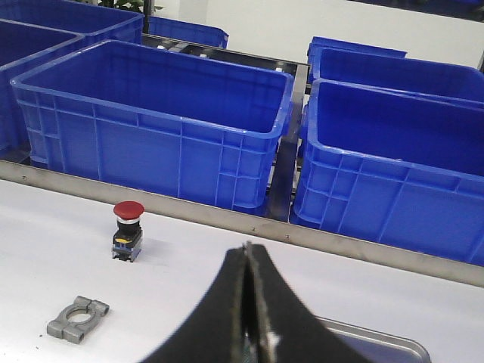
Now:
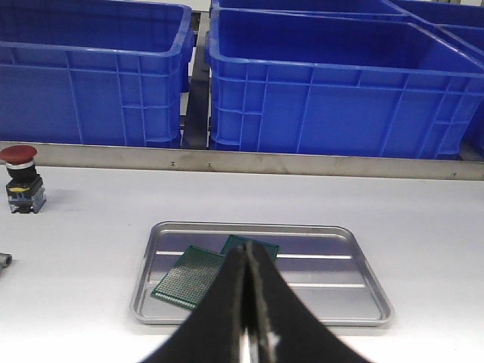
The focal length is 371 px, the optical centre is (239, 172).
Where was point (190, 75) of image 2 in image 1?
hidden
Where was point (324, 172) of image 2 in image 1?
[404, 265]
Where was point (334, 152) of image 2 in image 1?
[418, 248]
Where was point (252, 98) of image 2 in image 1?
[341, 184]
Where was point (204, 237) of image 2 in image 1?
hidden
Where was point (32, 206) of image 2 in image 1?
[130, 256]
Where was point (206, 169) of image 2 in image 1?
[283, 239]
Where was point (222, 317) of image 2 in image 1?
on the gripper
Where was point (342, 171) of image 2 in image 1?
[424, 269]
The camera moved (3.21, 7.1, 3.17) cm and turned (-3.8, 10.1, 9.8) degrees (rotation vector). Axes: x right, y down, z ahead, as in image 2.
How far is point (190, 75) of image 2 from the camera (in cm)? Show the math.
Match in image 1: hidden, so can't triangulate
Estimated depth ≈ 83.1 cm
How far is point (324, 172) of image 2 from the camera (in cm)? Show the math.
Match in image 1: (404, 265)
Lens distortion: small
Without the rotation = (404, 265) rotated by (3.8, -10.1, -9.8) degrees = (340, 213)
Shift in y = 213 − 172 = 41 px
Pixels from centre = 213 − 172 = 41 px
Depth = (focal length × move down − pixels from centre × move ahead) ÷ shift = (371 × 7.1 − 41 × 3.17) ÷ 41 = (2634.1 − 129.97) ÷ 41 = 2504.13 ÷ 41 = 61.1 cm
